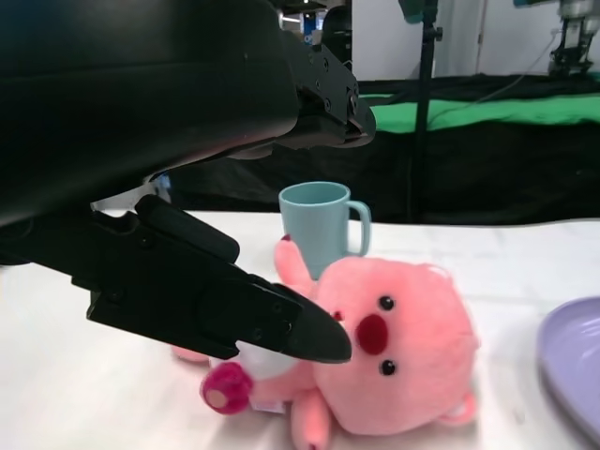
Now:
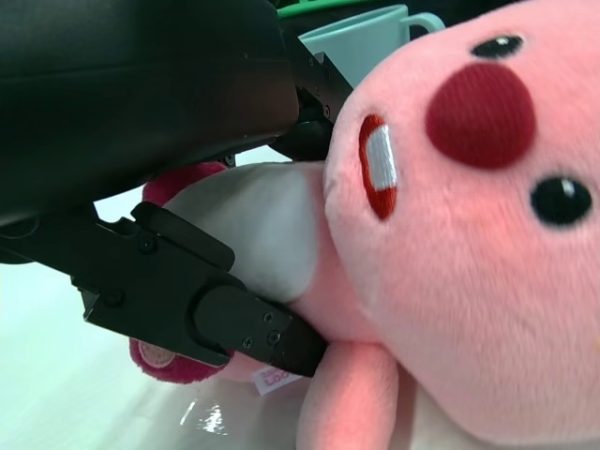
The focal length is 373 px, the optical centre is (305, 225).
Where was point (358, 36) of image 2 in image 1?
[319, 210]
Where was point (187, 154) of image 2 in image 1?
on the gripper
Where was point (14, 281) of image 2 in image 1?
[54, 340]
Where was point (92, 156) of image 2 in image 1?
on the gripper
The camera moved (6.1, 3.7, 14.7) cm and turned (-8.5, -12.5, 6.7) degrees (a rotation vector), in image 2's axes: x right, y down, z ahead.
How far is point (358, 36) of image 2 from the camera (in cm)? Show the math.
Match in image 1: (319, 210)
Lens distortion: small
With the camera's turn undone = (319, 210) rotated by (8.5, 12.5, -6.7) degrees = (398, 146)
Shift in y = 146 - 36 = 110 px
Pixels from centre = 146 - 225 = -79 px
Depth = (focal length · move down - pixels from centre · move ahead) / shift = (373 · 3.7 - (-79) · 14.7) / 110 = (1380.1 - (-1161.3)) / 110 = 2541.4 / 110 = 23.1 cm
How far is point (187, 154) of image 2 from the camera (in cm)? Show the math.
Match in image 1: it moves with the camera, so can't triangulate
Estimated depth ≈ 7.0 cm
